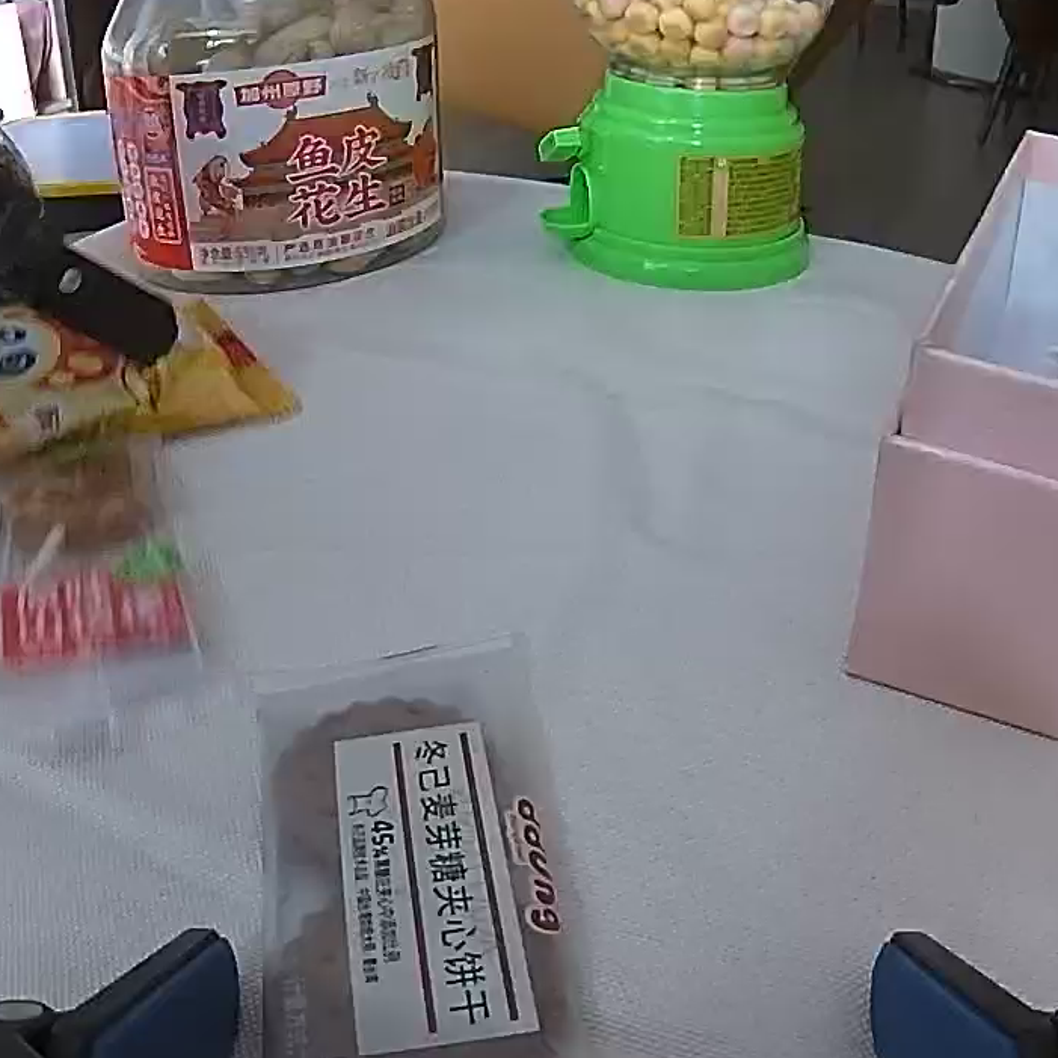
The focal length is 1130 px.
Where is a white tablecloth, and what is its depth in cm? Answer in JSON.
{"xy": [657, 513], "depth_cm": 24.4}
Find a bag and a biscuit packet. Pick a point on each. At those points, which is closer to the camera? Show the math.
Bag: at (83, 370), depth ≈ 25.6 cm
Biscuit packet: at (423, 921), depth ≈ 16.4 cm
Compare the depths: 16.4 < 25.6
Closer to the camera: biscuit packet
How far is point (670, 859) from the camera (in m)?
0.17
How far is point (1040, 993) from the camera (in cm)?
15.1
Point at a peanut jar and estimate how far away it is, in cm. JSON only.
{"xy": [275, 91], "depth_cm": 30.5}
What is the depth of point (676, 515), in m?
0.24
